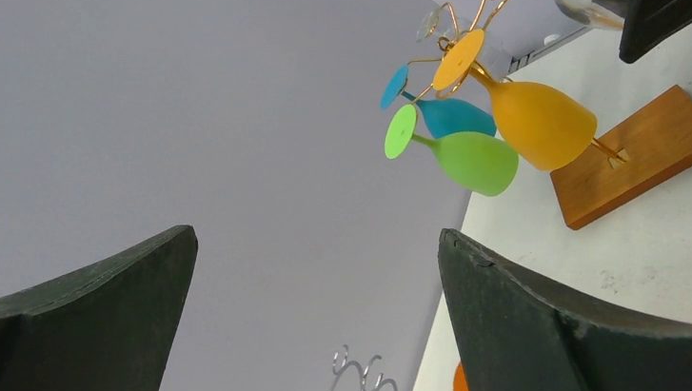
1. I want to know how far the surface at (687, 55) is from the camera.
It's 606 mm away.
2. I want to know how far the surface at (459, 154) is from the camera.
That's 554 mm.
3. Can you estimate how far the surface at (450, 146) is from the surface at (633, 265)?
It's about 278 mm.
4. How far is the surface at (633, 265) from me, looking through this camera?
Looks like 541 mm.
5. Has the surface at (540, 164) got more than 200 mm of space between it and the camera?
Yes.
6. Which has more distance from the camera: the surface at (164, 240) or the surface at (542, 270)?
the surface at (542, 270)
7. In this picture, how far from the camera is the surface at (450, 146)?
556 mm or so.
